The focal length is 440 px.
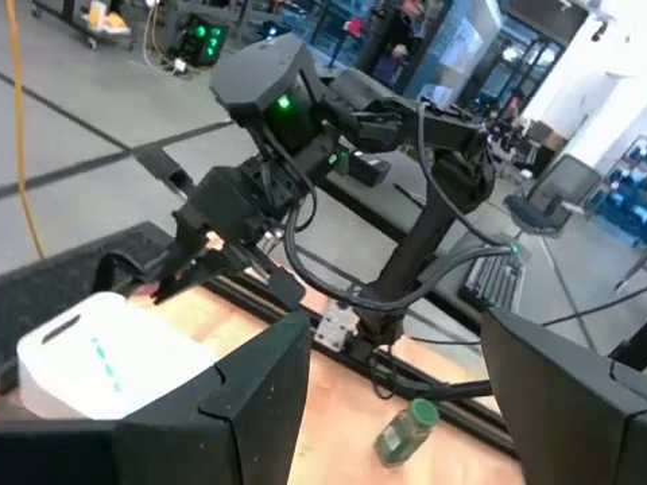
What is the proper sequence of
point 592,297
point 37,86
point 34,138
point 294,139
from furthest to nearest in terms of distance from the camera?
point 592,297
point 37,86
point 34,138
point 294,139

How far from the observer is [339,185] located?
109.1cm

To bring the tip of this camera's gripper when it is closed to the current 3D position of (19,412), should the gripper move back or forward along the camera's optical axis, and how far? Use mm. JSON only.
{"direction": "forward", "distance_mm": 315}

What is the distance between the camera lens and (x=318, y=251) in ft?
8.954

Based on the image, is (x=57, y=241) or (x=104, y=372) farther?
(x=57, y=241)

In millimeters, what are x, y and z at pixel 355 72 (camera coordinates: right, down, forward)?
(31, -161, 412)

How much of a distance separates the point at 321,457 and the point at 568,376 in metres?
0.601

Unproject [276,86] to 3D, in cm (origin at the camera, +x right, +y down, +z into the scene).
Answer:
(-3.4, -11.4, 32.4)

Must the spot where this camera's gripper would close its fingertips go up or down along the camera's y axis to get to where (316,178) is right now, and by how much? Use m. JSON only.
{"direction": "up", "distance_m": 0.078}

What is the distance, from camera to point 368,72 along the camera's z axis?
3.518 feet

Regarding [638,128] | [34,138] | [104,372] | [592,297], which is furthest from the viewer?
[638,128]

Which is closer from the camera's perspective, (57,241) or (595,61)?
(57,241)

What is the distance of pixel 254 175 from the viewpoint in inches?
14.23

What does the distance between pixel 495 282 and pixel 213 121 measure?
10.133 feet

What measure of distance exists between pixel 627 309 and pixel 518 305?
13.738 feet

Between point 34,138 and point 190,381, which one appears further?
point 34,138

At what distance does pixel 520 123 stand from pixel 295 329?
213.84 inches

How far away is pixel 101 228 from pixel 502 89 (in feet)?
14.604

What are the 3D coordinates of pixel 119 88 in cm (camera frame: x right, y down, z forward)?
(-151.5, -115.1, 335.3)

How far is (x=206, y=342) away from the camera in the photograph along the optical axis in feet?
2.223

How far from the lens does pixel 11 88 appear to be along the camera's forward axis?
2.694m

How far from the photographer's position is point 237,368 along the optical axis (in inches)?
2.93

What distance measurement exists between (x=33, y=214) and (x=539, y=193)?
11.342 ft

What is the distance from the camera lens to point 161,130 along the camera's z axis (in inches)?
123.04

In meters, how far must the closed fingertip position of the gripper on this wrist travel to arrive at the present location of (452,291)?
0.968

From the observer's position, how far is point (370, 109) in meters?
0.394

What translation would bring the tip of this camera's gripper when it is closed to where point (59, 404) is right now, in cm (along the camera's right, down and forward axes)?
(-29.2, 14.9, 36.1)
